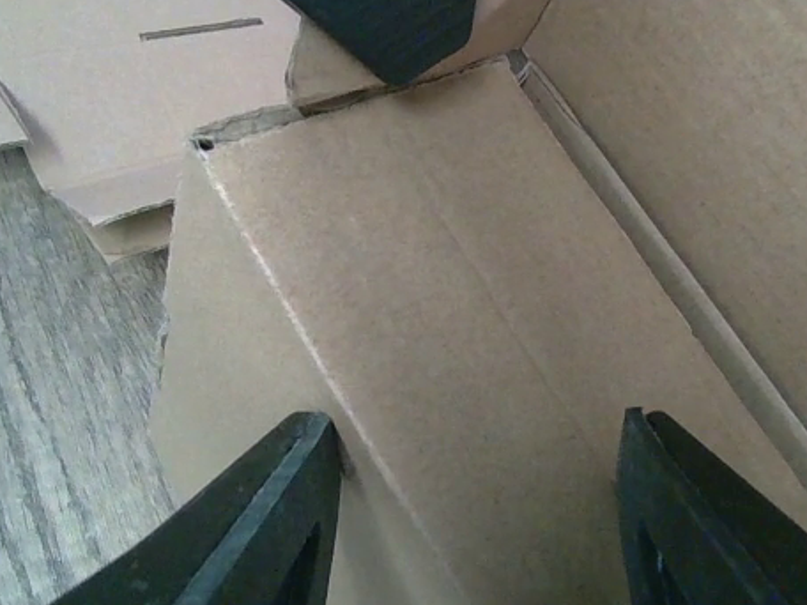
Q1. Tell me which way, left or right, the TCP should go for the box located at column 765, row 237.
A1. Looks like right.

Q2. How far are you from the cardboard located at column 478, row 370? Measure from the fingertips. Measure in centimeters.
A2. Roughly 1.2 cm.

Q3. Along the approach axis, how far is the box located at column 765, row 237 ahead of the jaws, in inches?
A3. About 0.5 in along the axis.

